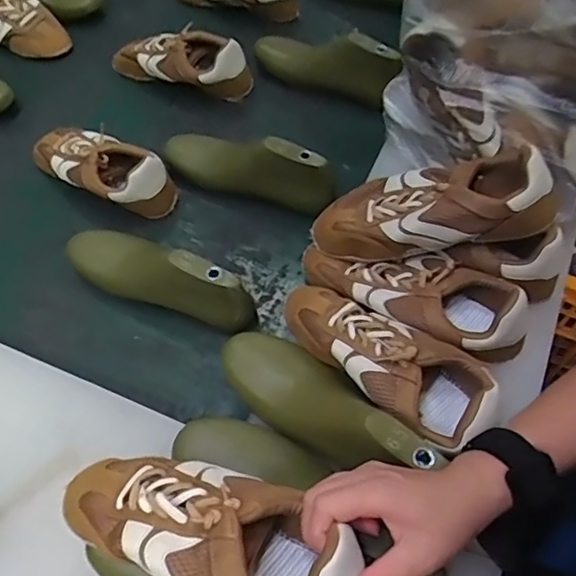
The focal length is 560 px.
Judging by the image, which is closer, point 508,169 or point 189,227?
point 508,169

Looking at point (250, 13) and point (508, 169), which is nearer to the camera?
point (508, 169)

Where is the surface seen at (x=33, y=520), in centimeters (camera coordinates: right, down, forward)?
(-22.5, 20.5, 49.4)

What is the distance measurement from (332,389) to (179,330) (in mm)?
219

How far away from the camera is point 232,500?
1.194 feet

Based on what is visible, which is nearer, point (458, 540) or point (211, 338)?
point (458, 540)

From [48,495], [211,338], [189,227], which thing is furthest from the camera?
[189,227]

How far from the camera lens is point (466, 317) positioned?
0.568 meters

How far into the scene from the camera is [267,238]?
0.693 m

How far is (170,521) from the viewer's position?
1.196 ft

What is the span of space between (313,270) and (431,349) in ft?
0.503

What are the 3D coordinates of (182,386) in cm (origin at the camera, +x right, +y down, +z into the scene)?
(-11.2, 10.4, 59.3)

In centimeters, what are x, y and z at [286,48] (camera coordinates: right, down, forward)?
(-0.2, -35.9, 84.0)

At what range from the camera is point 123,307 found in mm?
655

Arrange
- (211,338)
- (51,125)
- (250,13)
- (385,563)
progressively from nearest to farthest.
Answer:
(385,563) → (211,338) → (51,125) → (250,13)

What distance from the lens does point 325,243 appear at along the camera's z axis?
0.575m

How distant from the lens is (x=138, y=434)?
52.0 centimetres

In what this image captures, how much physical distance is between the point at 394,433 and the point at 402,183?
269mm

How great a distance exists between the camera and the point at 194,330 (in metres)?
0.627

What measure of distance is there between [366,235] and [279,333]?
6.03 inches

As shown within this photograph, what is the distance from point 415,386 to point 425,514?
13.2cm

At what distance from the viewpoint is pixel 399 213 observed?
54.4 centimetres

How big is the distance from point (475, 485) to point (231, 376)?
24.3 centimetres
